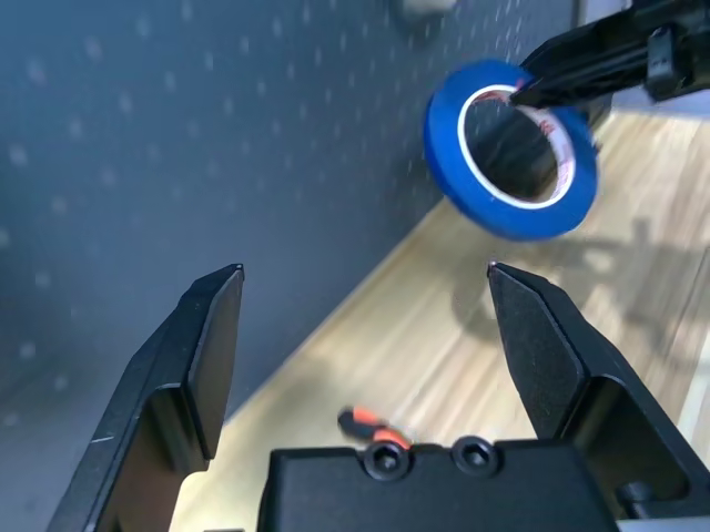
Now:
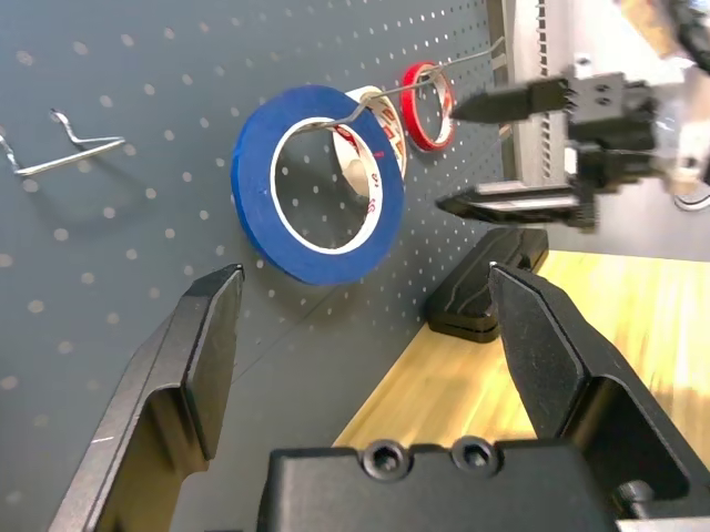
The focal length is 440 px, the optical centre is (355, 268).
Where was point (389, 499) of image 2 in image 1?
on the gripper
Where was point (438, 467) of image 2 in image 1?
on the gripper
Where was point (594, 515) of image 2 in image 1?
on the gripper
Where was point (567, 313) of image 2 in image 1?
on the gripper
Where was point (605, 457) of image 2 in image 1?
on the gripper
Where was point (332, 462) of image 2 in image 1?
on the gripper
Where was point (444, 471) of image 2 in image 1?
on the gripper
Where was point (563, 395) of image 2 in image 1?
on the gripper
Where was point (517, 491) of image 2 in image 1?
on the gripper
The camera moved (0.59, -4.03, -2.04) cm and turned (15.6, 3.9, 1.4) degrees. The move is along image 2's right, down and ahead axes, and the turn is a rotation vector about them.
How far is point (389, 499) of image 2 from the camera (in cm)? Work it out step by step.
Match in image 1: it moves with the camera, so can't triangulate
Depth by eye ~ 5.6 cm
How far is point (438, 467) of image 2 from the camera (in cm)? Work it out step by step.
Match in image 1: it moves with the camera, so can't triangulate
Depth by eye ~ 6.0 cm
